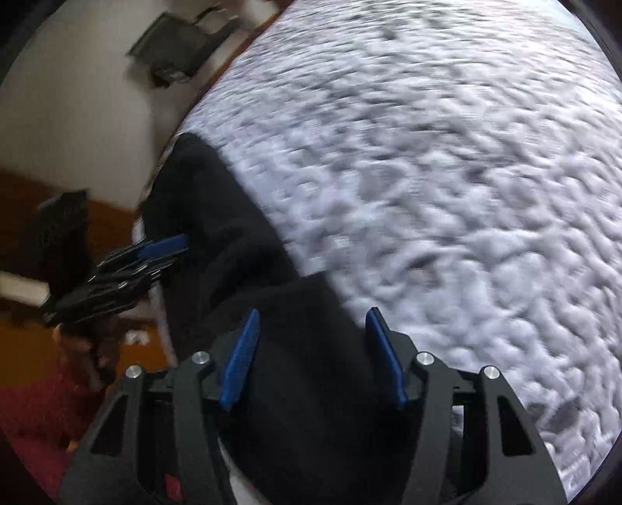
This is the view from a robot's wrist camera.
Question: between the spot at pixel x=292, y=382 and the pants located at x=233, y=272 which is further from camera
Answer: Farther: the pants located at x=233, y=272

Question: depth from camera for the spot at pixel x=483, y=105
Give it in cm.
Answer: Its depth is about 10.0 cm.

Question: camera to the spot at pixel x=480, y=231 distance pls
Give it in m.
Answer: Somewhere near 0.098 m.

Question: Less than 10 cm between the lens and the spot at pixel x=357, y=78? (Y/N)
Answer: N

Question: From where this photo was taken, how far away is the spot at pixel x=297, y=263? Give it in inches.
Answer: 6.0 in or so.

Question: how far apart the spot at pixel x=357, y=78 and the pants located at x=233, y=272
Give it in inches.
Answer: Just about 7.1 in.

